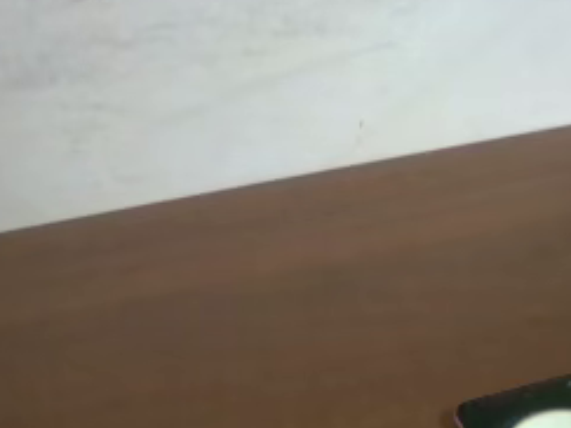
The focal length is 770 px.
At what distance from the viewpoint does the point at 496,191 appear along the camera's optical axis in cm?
55.3

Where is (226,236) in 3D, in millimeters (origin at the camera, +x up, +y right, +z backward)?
(-17, -42, -550)

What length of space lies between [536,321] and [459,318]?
4.1cm

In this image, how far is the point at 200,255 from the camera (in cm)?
53.4

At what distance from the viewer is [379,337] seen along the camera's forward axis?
0.415 m

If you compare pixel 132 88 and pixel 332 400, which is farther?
pixel 132 88

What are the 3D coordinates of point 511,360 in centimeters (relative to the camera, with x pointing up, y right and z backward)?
(-7.4, 11.4, -38.2)

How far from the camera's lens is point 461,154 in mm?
622

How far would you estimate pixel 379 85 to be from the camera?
1.987ft

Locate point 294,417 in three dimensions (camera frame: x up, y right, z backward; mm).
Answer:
(-99, 4, -366)

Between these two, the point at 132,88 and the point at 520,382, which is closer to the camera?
the point at 520,382

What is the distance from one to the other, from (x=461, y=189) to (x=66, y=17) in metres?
0.311

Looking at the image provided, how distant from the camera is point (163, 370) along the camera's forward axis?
417 millimetres

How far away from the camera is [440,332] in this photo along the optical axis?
0.411m

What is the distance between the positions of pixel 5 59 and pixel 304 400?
350mm

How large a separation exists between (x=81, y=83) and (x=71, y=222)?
0.372 feet

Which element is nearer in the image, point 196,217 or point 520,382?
point 520,382

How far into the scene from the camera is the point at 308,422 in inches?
14.23

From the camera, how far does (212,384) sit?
40.0 centimetres

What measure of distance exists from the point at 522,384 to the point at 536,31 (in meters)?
0.337

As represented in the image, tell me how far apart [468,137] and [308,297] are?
0.245m
